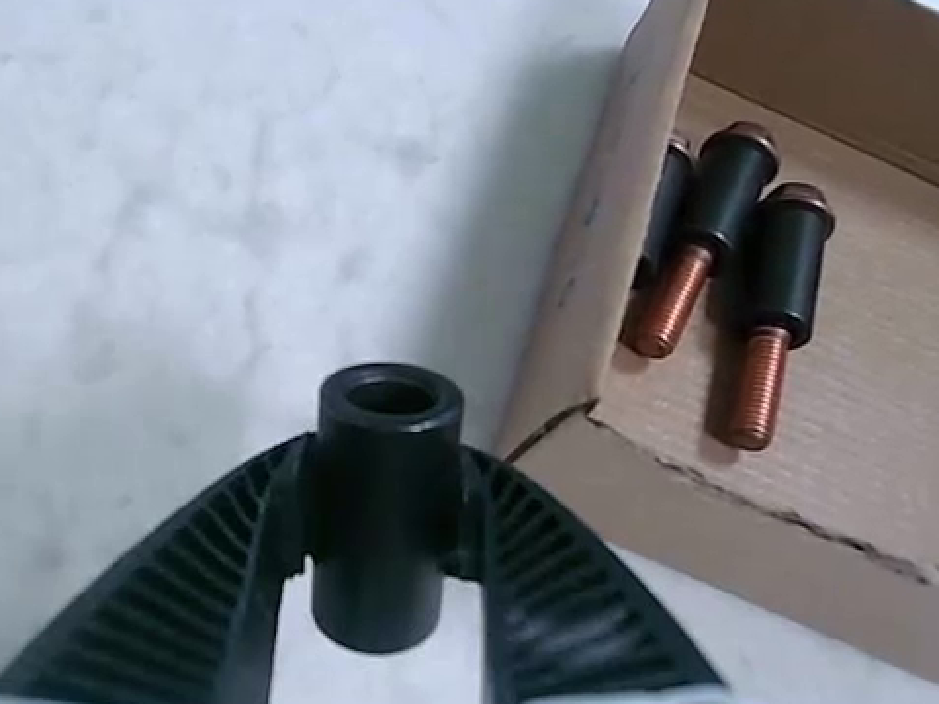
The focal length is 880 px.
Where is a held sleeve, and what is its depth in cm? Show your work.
Pixel: (388, 517)
Edges: (385, 364), (385, 654)
Apparent size = 654 - 364 = 290 px
Physical size ~ 4.1 cm
Distance from the camera = focal length * physical size / apparent size = 880 * 4.1 / 290 = 12.4 cm
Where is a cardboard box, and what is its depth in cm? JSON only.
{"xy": [628, 204], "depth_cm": 17.4}
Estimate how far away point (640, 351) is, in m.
0.210
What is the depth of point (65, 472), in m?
0.172
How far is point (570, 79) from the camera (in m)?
0.252
